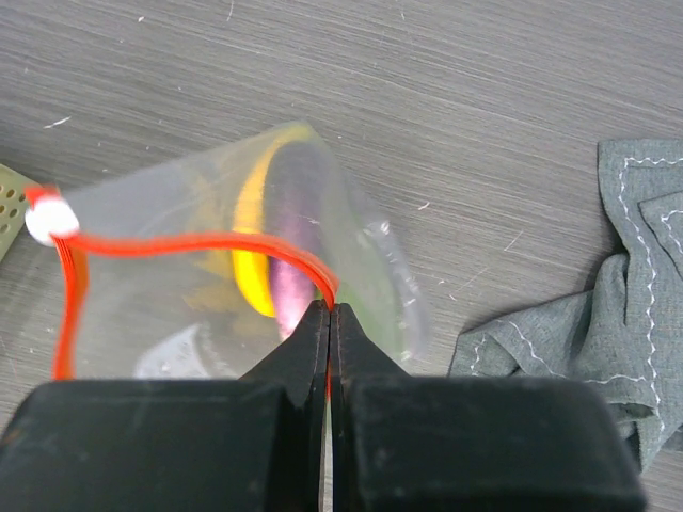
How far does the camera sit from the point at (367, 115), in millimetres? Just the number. 397
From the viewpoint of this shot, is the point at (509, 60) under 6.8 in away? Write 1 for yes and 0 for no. 0
